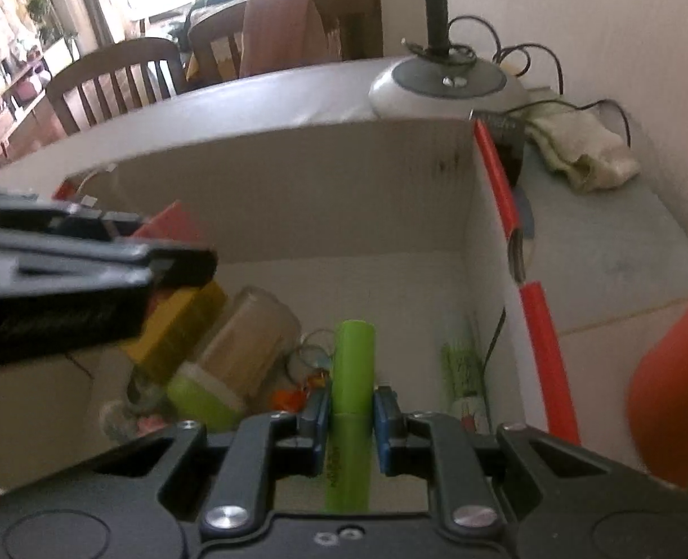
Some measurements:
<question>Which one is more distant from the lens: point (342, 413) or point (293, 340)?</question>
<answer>Point (293, 340) is more distant.</answer>
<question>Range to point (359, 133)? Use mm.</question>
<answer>I'd say 221 millimeters.</answer>
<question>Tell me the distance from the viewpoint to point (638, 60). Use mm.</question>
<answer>326 millimeters, roughly.</answer>
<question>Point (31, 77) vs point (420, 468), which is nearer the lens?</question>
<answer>I'd say point (420, 468).</answer>
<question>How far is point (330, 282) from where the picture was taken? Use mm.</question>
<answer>That's 280 millimeters.</answer>
